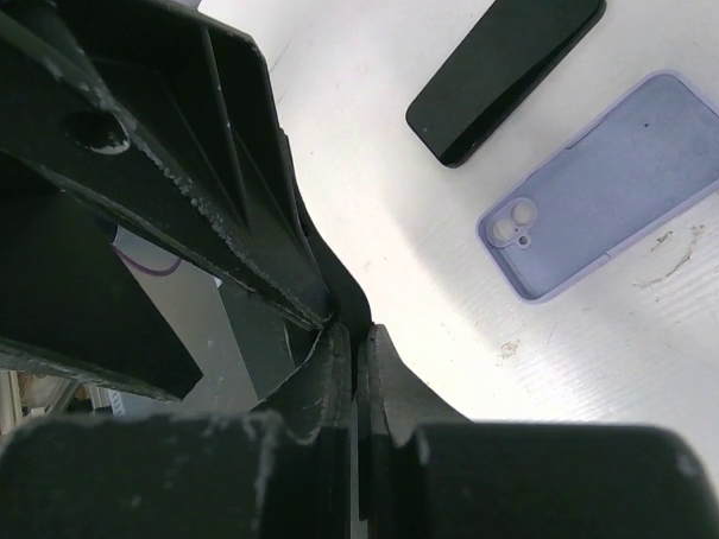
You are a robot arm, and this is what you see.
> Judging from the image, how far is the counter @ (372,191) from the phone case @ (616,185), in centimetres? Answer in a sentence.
The distance from the counter @ (372,191) to the phone case @ (616,185) is 19.7 centimetres.
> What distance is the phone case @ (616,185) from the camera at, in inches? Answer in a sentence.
From the lens, the phone case @ (616,185) is about 11.0 inches away.
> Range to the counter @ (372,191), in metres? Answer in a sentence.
Measured from the camera, the counter @ (372,191) is 0.412 metres away.
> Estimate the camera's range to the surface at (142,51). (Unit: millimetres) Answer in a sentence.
Seen from the camera, the surface at (142,51) lies at a depth of 100 millimetres.
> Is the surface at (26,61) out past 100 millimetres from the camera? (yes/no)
No
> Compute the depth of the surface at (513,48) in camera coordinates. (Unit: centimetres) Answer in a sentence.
Measured from the camera, the surface at (513,48) is 32.3 centimetres away.
